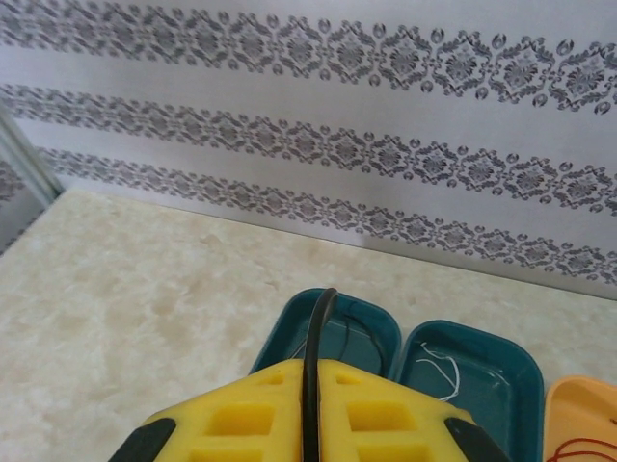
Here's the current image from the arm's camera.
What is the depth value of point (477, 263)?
24.2 in

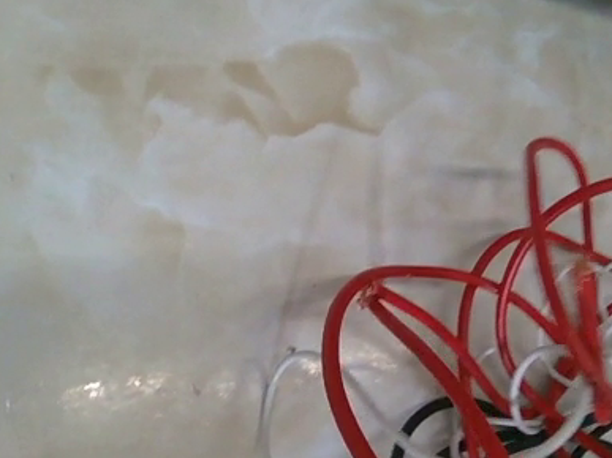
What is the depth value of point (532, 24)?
8.8 in

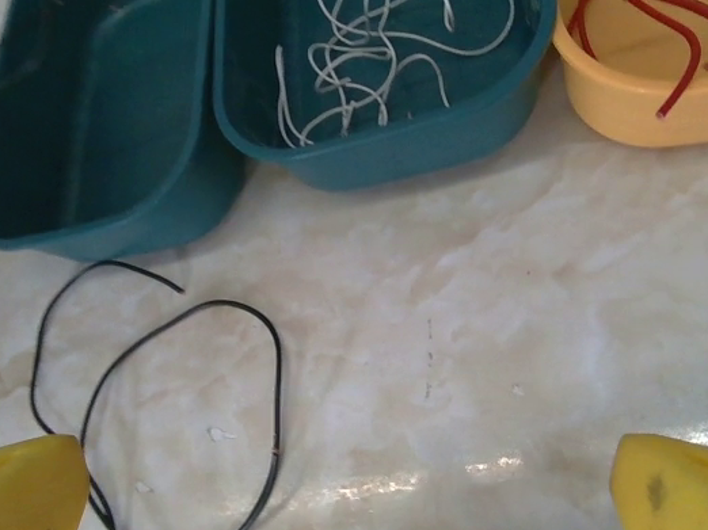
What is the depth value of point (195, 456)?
11.0 in

